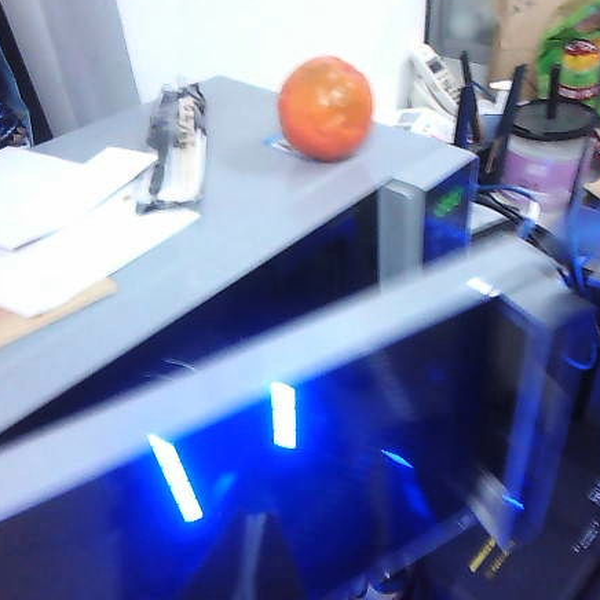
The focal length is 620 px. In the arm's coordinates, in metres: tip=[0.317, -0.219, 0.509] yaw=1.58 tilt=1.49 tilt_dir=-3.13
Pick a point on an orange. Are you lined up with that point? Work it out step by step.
Orange: pixel (328, 109)
Spot straight below the gripper: below the picture
Error right in the picture ≈ 0.007 m
Error up in the picture ≈ 0.389 m
Picture right, in the arm's axes = (cos(yaw), sin(yaw)) = (cos(1.58), sin(1.58)) = (-0.009, 1.000)
Picture up, in the arm's axes = (-sin(yaw), cos(yaw)) = (-1.000, -0.009)
Move = error right × picture right + error up × picture up = 0.007 × (-0.009, 1.000) + 0.389 × (-1.000, -0.009) = (-0.389, 0.003) m
Goal = tip + move = (0.317, -0.219) + (-0.389, 0.003) = (-0.072, -0.216) m
Length of the move = √((-0.389)² + 0.003²) = 0.389 m
Lined up (within 0.02 m)? 0.389 ≥ 0.02, so no
